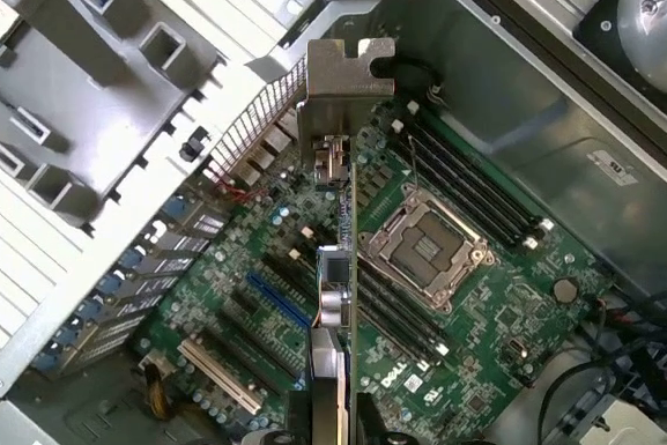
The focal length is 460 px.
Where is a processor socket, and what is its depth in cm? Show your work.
Pixel: (424, 246)
Edges: (389, 217), (462, 281)
Size in pixels = √((462 − 389)² + (281 − 217)²) = 97 px
Real size ≈ 8.2 cm
Distance from the camera = focal length × real size ÷ size in pixels = 460 × 8.2 ÷ 97 = 38.9 cm
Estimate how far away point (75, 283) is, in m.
0.243
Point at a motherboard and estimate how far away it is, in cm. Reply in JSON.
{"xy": [475, 284], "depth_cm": 38.8}
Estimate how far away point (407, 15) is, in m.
0.295
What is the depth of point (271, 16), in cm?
40.8
